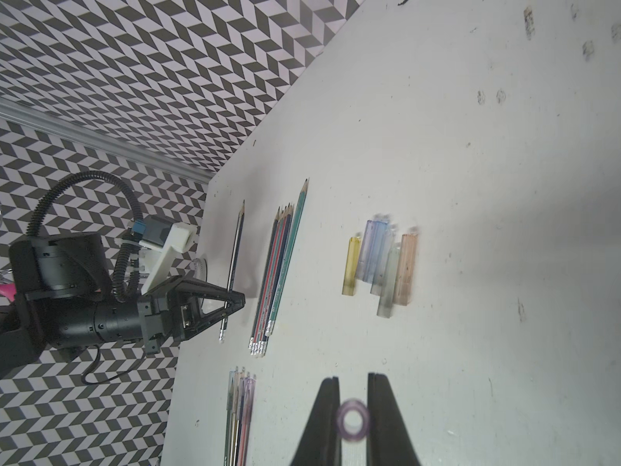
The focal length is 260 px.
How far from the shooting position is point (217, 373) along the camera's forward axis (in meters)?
0.435

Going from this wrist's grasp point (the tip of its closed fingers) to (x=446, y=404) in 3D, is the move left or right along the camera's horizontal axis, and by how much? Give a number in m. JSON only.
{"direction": "right", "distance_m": 0.066}

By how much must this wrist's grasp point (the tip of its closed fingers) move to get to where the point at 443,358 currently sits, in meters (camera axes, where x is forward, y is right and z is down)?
(0.052, 0.068, 0.015)

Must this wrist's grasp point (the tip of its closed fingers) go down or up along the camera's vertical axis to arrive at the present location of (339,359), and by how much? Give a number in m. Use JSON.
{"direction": "down", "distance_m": 0.046}

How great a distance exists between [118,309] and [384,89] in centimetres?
35.5

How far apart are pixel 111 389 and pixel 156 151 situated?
0.546m

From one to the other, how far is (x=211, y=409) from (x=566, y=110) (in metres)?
0.530

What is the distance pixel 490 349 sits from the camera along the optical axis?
0.412ft

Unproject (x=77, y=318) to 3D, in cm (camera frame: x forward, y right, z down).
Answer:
(30.8, -24.8, 8.7)

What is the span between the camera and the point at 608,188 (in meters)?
0.102

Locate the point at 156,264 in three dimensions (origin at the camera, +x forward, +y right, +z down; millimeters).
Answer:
(307, -166, 34)

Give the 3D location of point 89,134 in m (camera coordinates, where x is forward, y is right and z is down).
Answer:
(0.683, -0.507, -0.212)

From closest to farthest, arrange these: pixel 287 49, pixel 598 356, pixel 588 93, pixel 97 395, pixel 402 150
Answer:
pixel 598 356 → pixel 588 93 → pixel 402 150 → pixel 287 49 → pixel 97 395

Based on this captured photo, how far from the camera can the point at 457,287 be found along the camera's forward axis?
0.481ft

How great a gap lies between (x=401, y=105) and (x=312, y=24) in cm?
22.9

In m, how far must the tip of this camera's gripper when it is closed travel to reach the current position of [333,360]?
0.137

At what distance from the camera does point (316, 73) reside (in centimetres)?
37.0

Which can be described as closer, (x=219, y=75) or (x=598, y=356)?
(x=598, y=356)

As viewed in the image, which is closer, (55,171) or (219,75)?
(219,75)

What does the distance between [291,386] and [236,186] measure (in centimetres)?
40.6

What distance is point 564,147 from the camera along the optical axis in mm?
119

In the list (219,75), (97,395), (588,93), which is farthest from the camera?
(97,395)

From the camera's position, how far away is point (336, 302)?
23.4 cm

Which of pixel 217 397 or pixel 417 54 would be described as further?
pixel 217 397

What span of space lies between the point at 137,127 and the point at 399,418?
0.762 meters

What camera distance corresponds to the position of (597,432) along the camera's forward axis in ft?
0.288

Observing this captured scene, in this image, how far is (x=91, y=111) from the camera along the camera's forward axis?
2.025 feet
